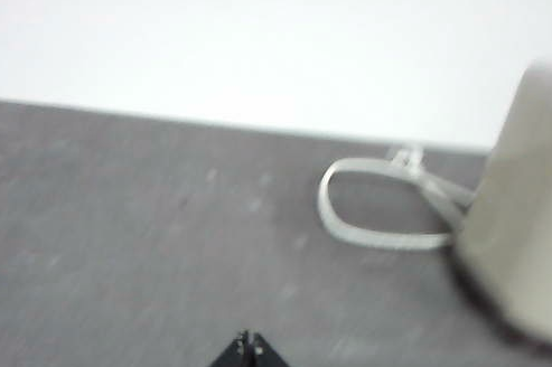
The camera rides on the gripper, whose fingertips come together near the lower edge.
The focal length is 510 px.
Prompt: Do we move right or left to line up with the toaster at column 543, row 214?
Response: right

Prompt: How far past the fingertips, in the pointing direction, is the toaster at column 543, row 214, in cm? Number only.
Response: 22.8

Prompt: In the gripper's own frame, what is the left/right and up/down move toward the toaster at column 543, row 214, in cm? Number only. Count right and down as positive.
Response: [20.6, 3.1]

